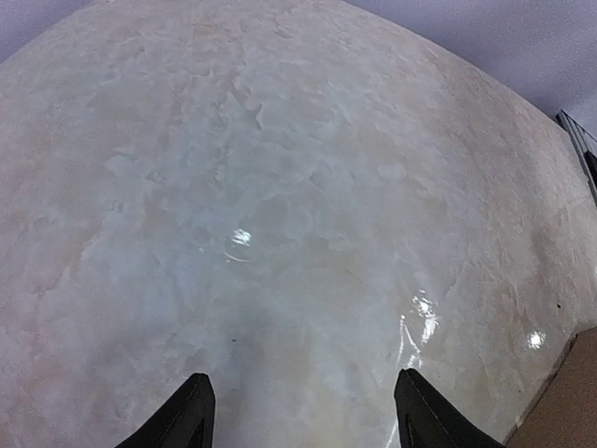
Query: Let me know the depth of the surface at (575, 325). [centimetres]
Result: 21.0cm.
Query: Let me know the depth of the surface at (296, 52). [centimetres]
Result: 28.4cm.
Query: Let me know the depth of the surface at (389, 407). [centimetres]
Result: 14.8cm.
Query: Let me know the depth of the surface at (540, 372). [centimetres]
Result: 17.8cm.
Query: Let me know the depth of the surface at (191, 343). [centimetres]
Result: 14.1cm.
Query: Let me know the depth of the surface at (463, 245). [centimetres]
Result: 21.6cm.
